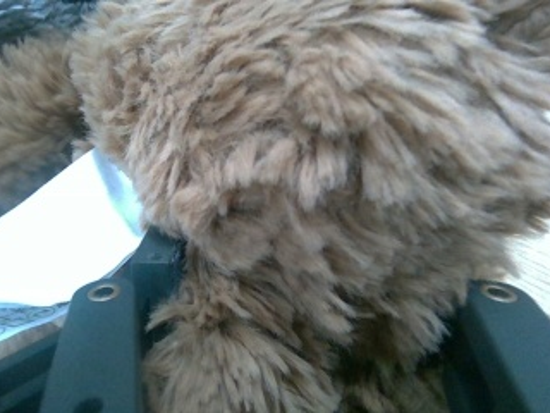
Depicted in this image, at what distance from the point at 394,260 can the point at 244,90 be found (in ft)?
0.130

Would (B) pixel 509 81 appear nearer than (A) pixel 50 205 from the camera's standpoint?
Yes

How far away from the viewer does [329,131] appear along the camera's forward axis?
0.061 metres

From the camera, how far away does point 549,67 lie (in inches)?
2.58

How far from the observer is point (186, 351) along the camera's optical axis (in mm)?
68

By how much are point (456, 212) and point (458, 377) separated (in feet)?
0.099

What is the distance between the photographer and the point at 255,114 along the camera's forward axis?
0.215 feet

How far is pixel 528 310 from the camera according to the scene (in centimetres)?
6.7

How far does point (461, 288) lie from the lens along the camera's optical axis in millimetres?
69

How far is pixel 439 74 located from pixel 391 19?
0.012 meters

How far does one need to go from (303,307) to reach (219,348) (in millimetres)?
17

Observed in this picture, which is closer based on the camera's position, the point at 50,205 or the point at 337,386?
the point at 337,386

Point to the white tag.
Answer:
[28, 258]

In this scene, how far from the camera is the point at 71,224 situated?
106 millimetres

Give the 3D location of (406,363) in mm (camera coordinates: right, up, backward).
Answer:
(24, -29, -71)

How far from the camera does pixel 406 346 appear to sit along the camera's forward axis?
0.229 ft

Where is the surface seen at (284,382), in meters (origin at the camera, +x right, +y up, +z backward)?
(0.002, -0.031, -0.067)
